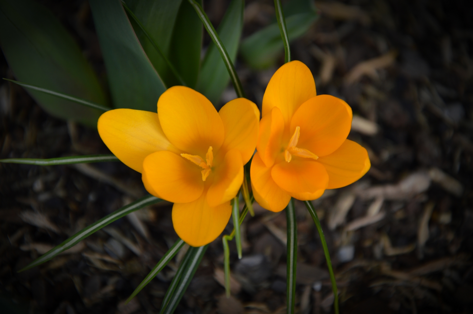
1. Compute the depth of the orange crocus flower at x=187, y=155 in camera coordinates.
12.7 cm
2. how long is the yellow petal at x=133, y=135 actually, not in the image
3.2 cm
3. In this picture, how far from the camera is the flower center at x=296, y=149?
12.9 cm
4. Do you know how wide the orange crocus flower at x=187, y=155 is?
5.3 cm
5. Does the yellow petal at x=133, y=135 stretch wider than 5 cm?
no
